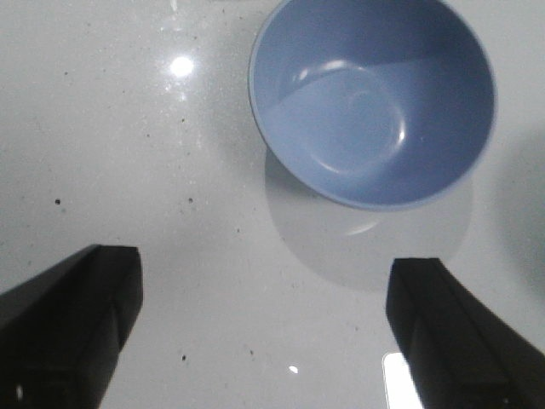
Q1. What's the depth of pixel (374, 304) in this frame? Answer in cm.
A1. ~25.3 cm

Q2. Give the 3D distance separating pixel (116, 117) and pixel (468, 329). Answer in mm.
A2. ~246 mm

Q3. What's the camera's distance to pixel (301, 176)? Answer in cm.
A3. ~21.5 cm

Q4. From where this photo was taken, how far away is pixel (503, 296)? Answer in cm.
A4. ~25.9 cm

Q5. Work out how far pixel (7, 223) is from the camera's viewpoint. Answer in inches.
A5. ~9.9 in

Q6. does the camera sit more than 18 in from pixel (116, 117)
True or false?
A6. false

